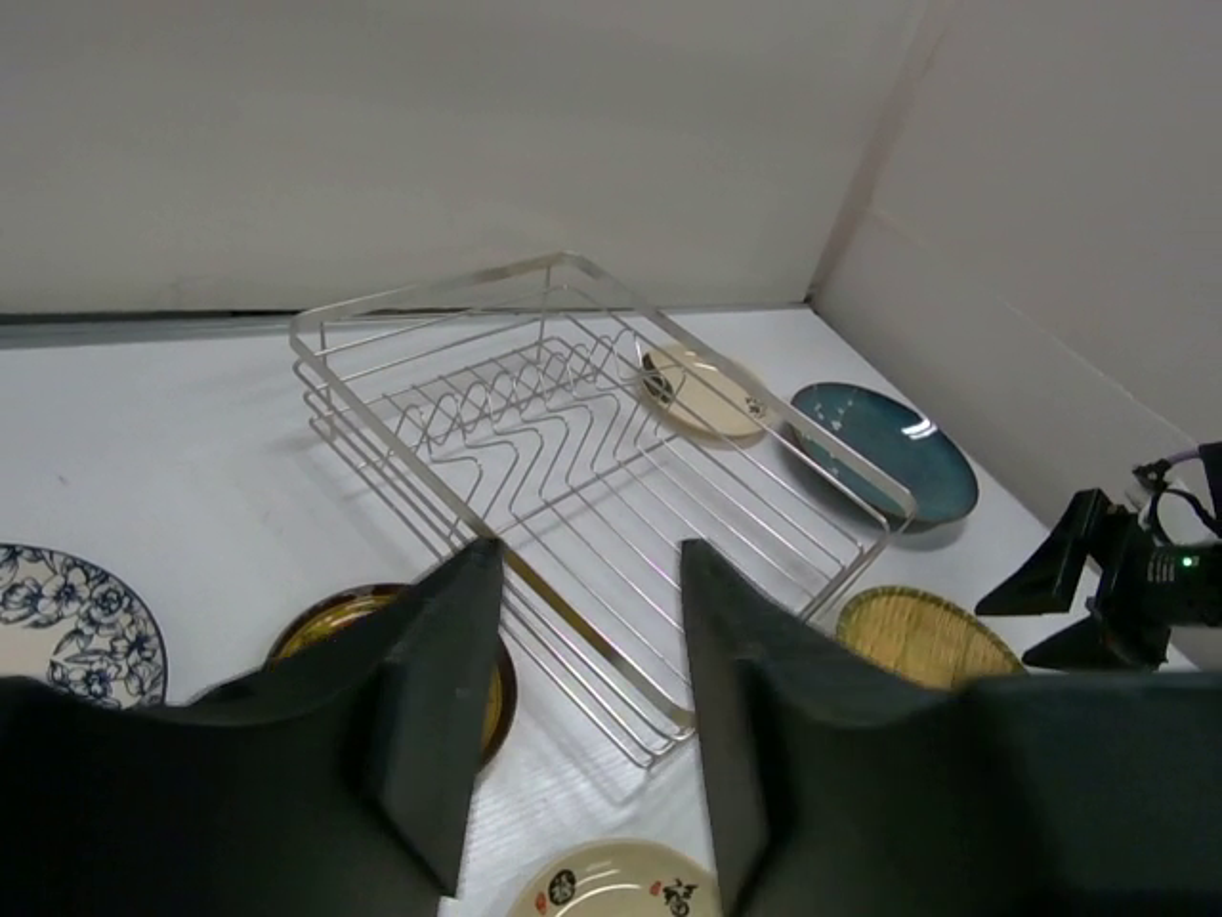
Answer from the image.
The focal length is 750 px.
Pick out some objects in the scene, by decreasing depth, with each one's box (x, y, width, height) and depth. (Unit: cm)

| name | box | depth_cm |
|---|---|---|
| dark teal plate | [790, 382, 190, 143] | 83.1 |
| beige plate | [642, 344, 126, 93] | 80.3 |
| metal wire dish rack | [290, 252, 625, 516] | 70.6 |
| woven wooden plate | [836, 586, 189, 104] | 62.3 |
| white floral plate | [0, 544, 166, 165] | 42.1 |

